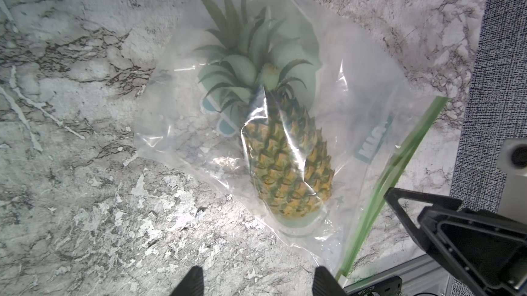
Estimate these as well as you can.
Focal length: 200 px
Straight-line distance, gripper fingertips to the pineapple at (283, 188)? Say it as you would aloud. fourteen centimetres
